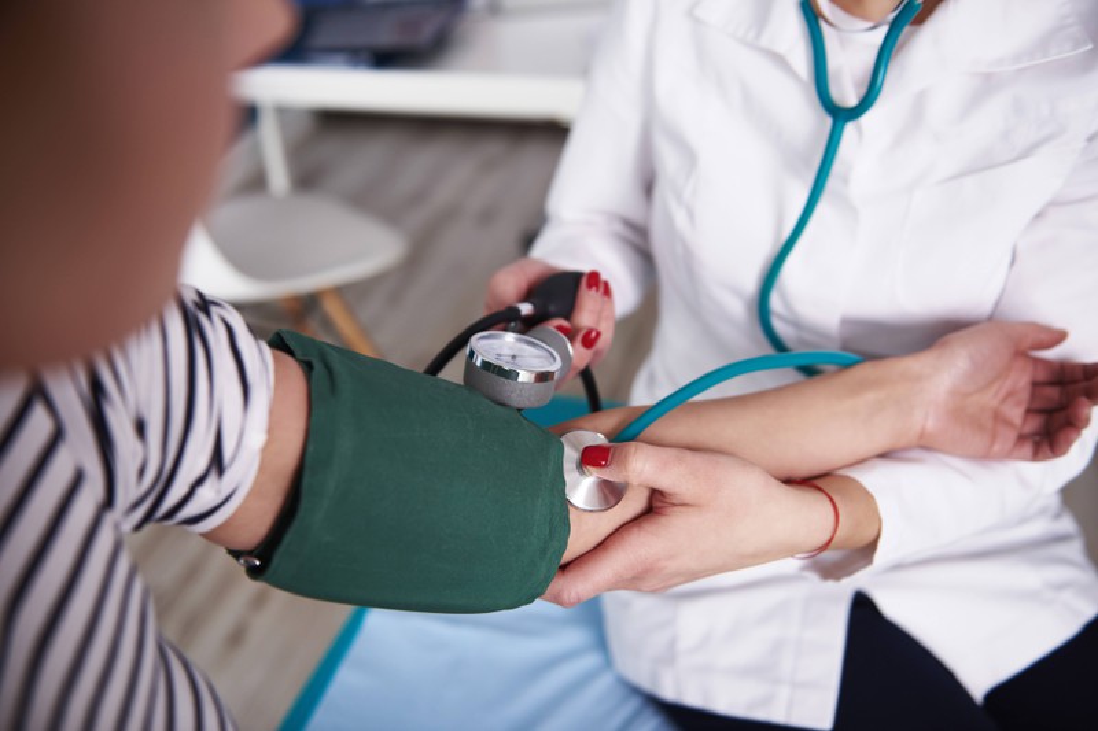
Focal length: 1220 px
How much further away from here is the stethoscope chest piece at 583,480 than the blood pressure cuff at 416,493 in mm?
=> 104
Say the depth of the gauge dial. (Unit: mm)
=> 680
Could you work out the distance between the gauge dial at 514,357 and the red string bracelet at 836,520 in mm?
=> 224
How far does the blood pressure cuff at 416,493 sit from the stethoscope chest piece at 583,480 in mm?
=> 132
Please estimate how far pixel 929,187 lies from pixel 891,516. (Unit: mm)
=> 211
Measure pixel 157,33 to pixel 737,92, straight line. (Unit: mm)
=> 500
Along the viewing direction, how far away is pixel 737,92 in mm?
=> 830
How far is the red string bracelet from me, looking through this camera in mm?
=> 739
